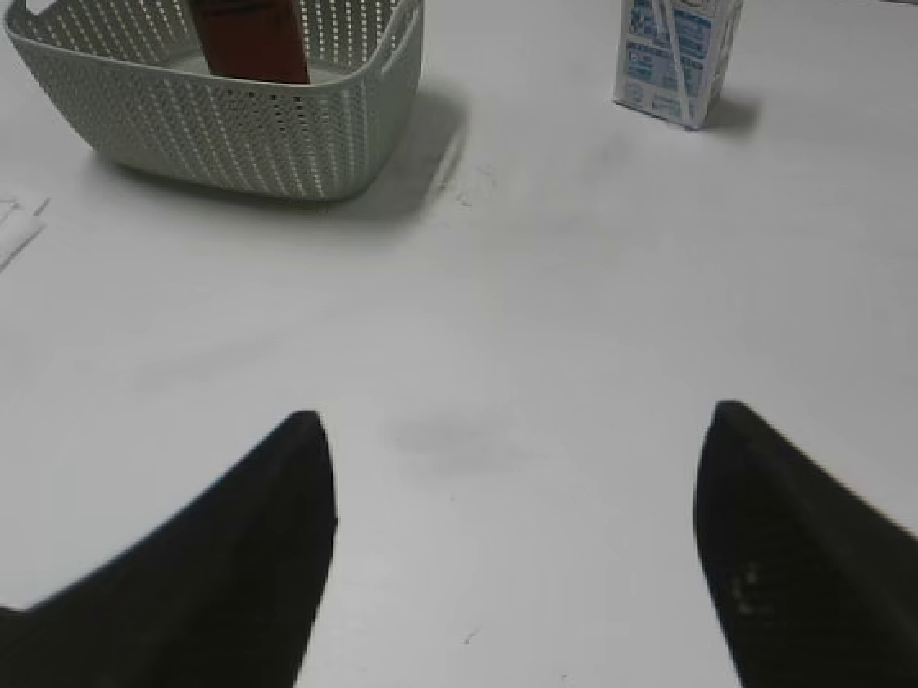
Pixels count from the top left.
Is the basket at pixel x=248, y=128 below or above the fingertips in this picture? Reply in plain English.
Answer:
In the picture, the basket at pixel x=248, y=128 is above the fingertips.
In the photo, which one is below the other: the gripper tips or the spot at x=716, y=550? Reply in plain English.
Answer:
In the photo, the spot at x=716, y=550 is below the gripper tips.
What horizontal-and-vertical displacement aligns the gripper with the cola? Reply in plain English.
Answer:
13.5 centimeters to the left and 3.6 centimeters up.
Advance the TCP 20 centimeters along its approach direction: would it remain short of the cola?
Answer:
Yes.
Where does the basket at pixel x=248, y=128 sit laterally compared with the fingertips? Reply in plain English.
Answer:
12.8 centimeters to the left or so.
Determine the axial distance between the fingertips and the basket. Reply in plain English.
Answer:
Still 30.1 centimeters.
